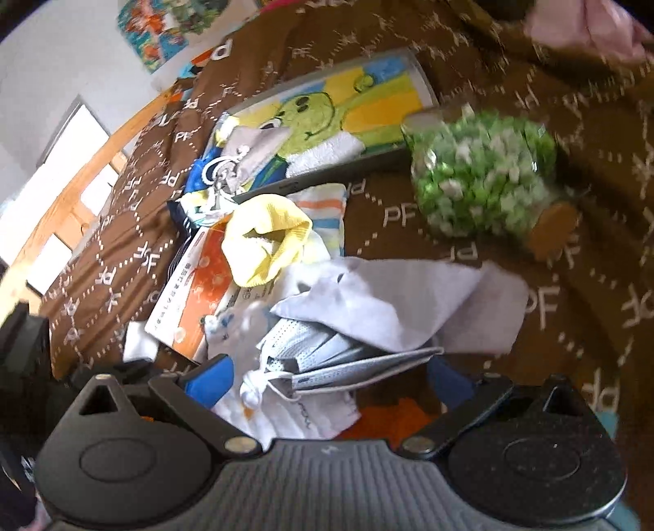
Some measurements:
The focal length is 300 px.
Q1. Figure out whether the point at (455, 188) or the point at (291, 363) is nearer the camera. Format: JSON
A1. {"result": "point at (291, 363)"}

Q2. Tell me how far it is between the point at (291, 363) and the point at (490, 137). Answer in cm. No need to be exact. Format: JSON
A2. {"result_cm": 22}

Q3. What's the camera's distance to the point at (490, 137)? Answer in cm. No need to be exact. Format: JSON
A3. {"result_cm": 19}

Q4. Is the point at (361, 276) at less than 40 centimeters from the camera? Format: JSON
A4. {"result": true}

Q5. depth from camera for the point at (167, 93)
Answer in cm. No need to be exact. Format: JSON
A5. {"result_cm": 80}

